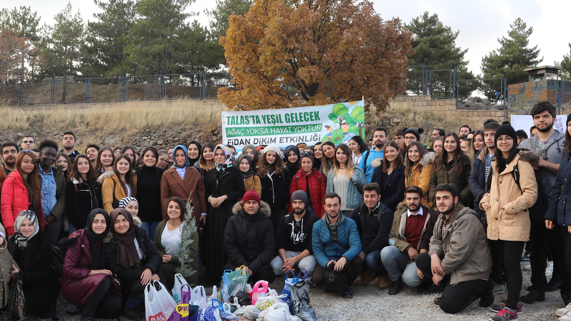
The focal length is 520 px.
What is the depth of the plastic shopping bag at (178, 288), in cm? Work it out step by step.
Opposite edges: (180, 273), (179, 303)
Actual size ≈ 33.1 cm
Apparent size = sqrt((180 - 179)^2 + (303 - 273)^2) = 30 px
Depth = focal length * actual size / apparent size = 520 * 33.1 / 30 = 573.7 cm
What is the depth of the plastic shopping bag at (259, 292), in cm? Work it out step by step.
Opposite edges: (258, 280), (255, 304)
Actual size ≈ 28.7 cm
Apparent size = sqrt((258 - 255)^2 + (304 - 280)^2) = 24 px
Depth = focal length * actual size / apparent size = 520 * 28.7 / 24 = 621.8 cm
